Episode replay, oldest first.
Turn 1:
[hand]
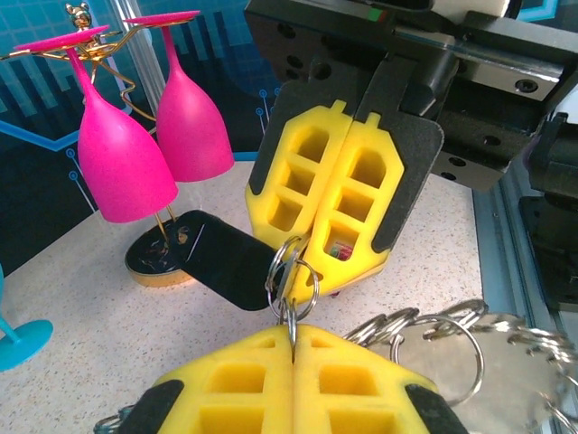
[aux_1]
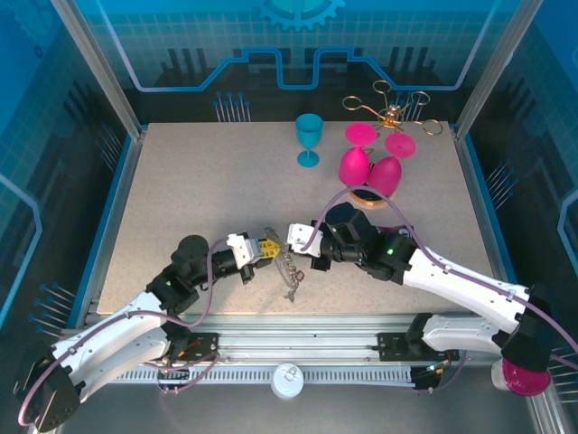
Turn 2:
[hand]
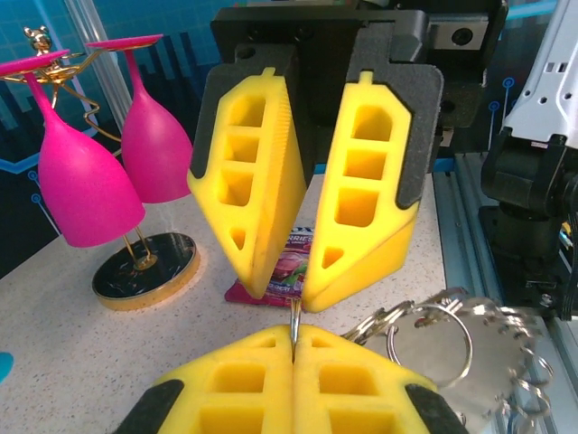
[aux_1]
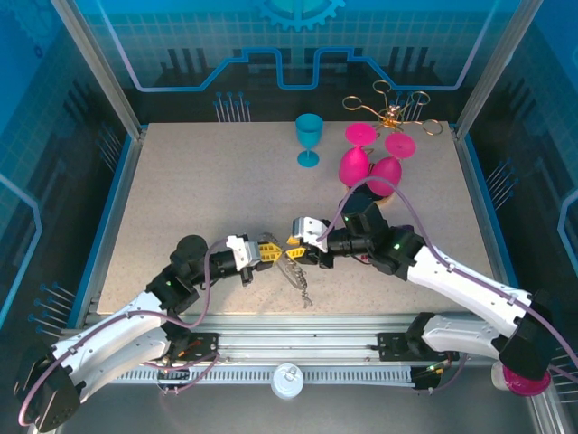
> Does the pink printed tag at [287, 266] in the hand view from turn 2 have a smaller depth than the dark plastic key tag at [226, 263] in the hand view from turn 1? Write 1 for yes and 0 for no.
0
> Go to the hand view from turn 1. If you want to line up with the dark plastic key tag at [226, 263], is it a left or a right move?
Left.
